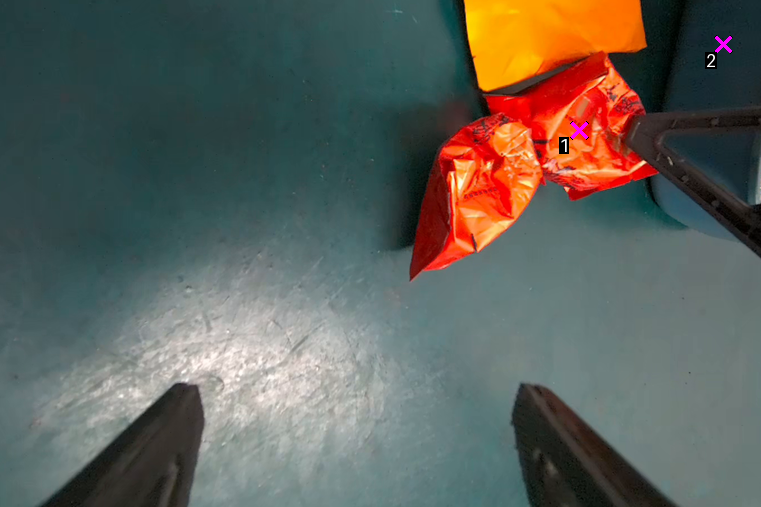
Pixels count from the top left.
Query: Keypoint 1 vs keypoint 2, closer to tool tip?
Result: keypoint 1
